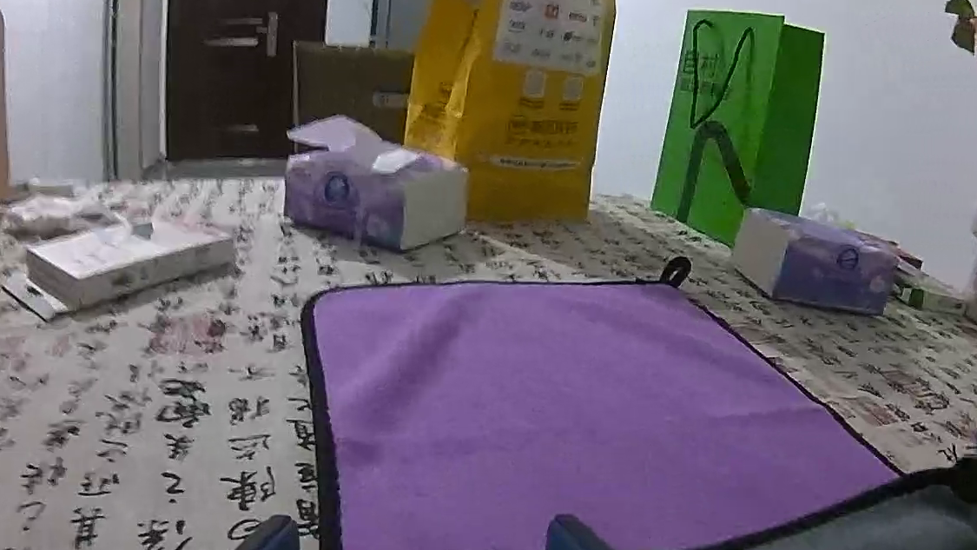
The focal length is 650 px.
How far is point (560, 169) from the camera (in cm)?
61.3
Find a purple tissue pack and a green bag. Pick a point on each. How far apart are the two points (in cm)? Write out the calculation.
Purple tissue pack: at (364, 188), depth ≈ 49.8 cm
Green bag: at (740, 129), depth ≈ 61.7 cm
Gap in the image plane ≈ 41.0 cm
Depth gap = 61.7 - 49.8 = 11.9 cm
Distance = √(gap in the image plane² + depth gap²) = √(41.0² + 11.9²) = 42.7 cm
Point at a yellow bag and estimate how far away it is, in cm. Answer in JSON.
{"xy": [518, 30], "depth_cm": 51.4}
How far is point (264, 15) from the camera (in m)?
3.956
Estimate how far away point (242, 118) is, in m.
4.248
